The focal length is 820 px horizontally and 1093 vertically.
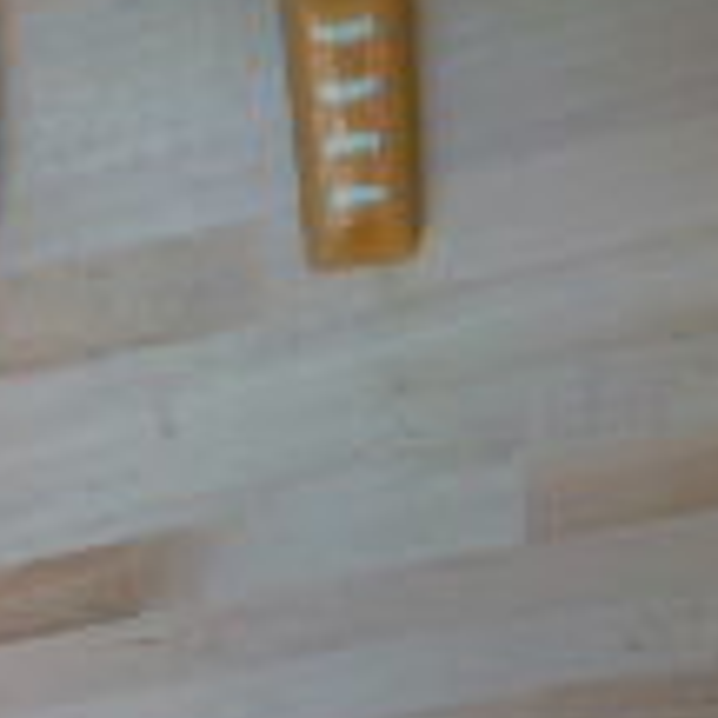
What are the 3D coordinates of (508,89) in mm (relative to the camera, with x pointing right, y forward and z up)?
(57, 319, 77)

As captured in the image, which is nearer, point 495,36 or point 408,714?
point 495,36

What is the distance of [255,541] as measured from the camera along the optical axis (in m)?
0.389

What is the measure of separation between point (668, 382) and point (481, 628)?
128mm

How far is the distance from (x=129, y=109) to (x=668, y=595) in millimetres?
299

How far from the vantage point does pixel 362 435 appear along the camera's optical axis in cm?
37.1

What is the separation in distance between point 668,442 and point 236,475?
19.6 centimetres

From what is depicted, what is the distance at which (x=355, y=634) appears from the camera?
1.344ft

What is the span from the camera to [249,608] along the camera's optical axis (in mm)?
403

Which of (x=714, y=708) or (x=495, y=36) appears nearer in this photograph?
(x=495, y=36)

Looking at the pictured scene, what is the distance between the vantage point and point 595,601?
0.404 meters

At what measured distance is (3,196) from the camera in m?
0.329

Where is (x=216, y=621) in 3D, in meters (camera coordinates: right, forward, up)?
(-0.071, 0.405, -0.098)

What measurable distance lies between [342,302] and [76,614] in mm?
182

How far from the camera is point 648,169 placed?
0.329 metres

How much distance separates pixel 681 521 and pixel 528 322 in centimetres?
11.0

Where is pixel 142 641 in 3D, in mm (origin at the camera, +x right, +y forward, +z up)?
(-108, 409, -106)

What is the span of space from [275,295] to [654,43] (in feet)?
0.539

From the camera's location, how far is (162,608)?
40.2 centimetres

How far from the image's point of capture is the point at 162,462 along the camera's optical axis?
1.224ft
